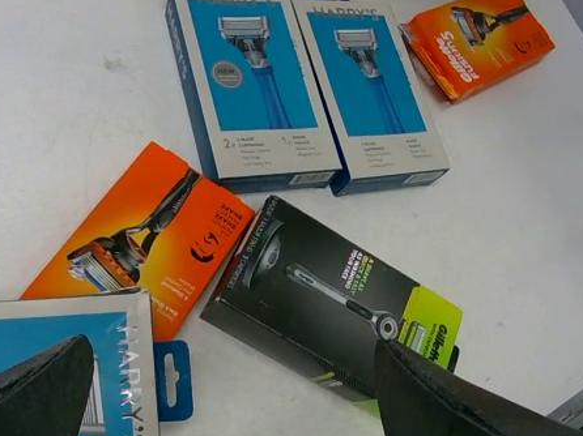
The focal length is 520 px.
Would telling the robot to swing its gripper rightward in the camera frame send it away from it or toward it, with respect to the orange pack at pixel (166, 226)? -> away from it
Sliding the camera sideways to centre the orange pack at pixel (166, 226), which way should it move, left or right? -> left
